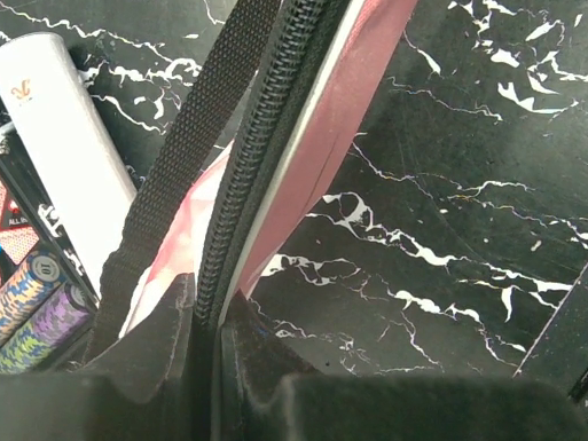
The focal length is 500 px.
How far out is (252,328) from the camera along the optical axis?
0.325ft

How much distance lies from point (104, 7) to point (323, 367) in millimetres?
333

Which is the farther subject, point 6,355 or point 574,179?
point 6,355

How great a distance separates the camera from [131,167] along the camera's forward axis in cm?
40.9

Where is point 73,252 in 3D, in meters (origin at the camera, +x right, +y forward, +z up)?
(-0.191, 0.409, -0.028)

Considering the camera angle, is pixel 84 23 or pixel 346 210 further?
pixel 84 23

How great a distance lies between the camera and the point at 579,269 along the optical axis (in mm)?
312

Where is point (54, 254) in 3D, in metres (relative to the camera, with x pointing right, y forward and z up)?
(-0.214, 0.417, -0.031)

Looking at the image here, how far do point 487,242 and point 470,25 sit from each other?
0.419ft

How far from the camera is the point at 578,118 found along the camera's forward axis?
29.5 centimetres

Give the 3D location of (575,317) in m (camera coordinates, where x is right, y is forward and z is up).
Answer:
(0.164, 0.321, -0.058)

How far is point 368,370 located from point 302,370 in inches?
12.18

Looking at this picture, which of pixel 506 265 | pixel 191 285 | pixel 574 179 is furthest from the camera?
pixel 506 265

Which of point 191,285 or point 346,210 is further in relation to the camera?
point 346,210

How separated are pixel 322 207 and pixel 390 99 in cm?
8.4

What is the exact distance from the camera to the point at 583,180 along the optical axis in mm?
301

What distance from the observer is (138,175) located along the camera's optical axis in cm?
41.0

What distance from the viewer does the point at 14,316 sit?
451 millimetres

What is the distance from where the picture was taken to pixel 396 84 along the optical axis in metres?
0.32

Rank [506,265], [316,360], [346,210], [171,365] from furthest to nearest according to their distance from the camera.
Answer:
[316,360] → [346,210] → [506,265] → [171,365]

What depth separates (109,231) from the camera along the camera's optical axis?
36.3cm

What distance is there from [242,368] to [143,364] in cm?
1.6

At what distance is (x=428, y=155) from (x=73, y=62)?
0.30m
